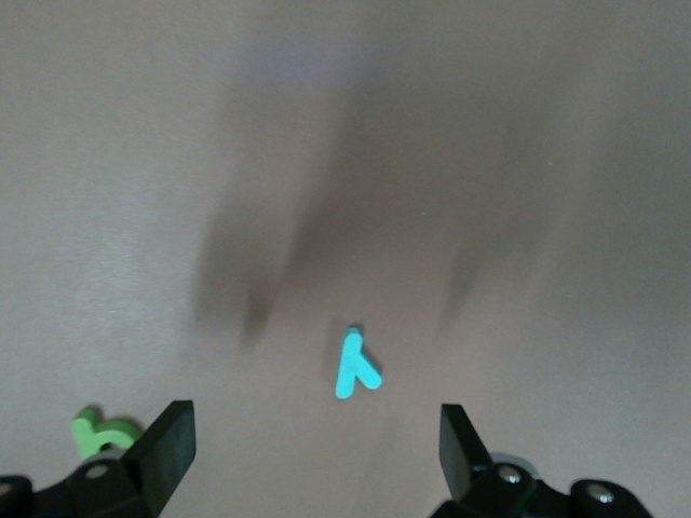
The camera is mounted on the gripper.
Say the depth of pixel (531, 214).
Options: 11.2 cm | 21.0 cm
21.0 cm
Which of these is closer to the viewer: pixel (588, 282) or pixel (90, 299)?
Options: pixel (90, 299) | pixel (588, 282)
pixel (90, 299)
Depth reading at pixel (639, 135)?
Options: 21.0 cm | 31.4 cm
21.0 cm
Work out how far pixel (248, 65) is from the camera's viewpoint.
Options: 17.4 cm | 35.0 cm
17.4 cm
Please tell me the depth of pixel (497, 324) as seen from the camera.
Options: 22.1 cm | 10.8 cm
22.1 cm
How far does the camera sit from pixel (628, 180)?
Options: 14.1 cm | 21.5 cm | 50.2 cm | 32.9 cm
21.5 cm
